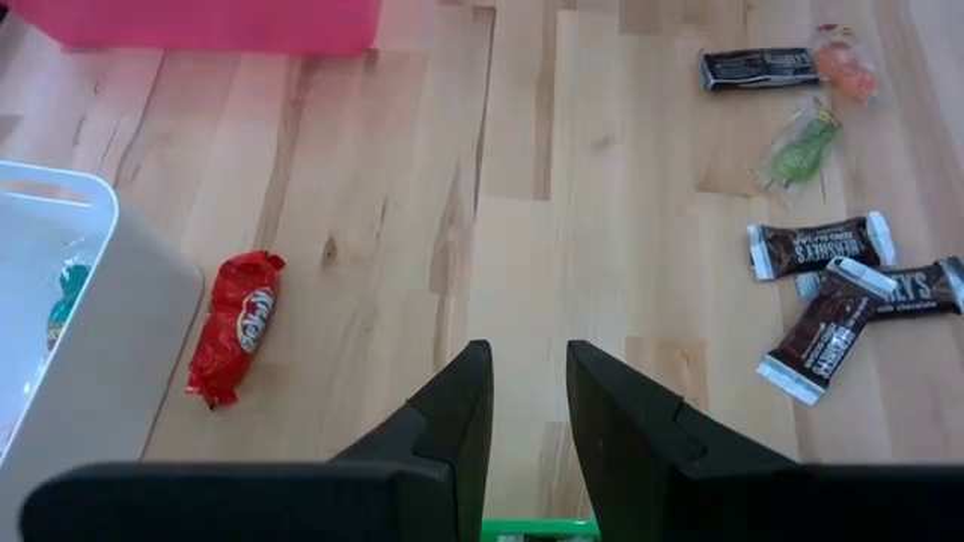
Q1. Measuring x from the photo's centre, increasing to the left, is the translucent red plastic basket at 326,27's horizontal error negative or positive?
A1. positive

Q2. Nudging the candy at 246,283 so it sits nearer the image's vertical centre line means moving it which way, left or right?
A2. right

